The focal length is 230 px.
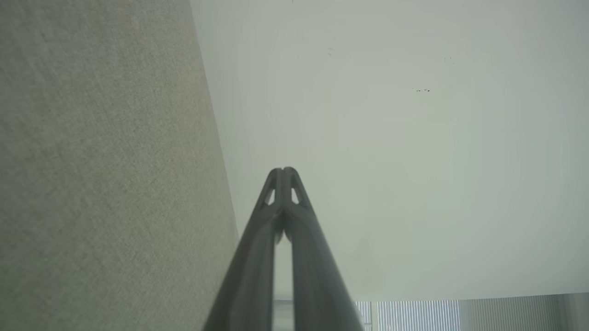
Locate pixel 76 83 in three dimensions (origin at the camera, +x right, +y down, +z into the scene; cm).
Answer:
(-14.1, -4.9, 14.1)

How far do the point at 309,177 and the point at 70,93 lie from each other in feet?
2.152

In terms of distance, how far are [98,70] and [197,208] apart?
207mm

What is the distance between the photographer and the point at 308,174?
747 mm

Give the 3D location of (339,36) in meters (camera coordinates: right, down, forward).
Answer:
(0.113, -0.291, 0.529)

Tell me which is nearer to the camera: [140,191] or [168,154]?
[140,191]

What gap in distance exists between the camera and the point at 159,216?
22.8 cm

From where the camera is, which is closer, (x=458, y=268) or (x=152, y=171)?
(x=152, y=171)

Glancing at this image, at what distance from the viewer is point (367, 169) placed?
2.444 feet

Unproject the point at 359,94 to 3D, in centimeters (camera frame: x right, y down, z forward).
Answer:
(18.2, -17.4, 60.7)

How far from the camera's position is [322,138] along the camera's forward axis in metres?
0.676

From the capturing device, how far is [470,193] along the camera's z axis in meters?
0.816

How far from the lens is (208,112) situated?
0.367 m

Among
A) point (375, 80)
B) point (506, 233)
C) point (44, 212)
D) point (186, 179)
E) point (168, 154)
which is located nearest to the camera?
point (44, 212)

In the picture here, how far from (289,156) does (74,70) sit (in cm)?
58.8

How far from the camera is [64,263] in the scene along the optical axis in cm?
13.4

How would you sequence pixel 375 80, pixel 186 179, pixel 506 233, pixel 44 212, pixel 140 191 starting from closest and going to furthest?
pixel 44 212 < pixel 140 191 < pixel 186 179 < pixel 375 80 < pixel 506 233

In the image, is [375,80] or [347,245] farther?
[347,245]

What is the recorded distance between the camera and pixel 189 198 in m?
0.293

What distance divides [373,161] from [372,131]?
0.357ft

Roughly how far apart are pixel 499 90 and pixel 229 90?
0.745m

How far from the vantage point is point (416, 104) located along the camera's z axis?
0.626 m

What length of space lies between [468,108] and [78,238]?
33.07 inches
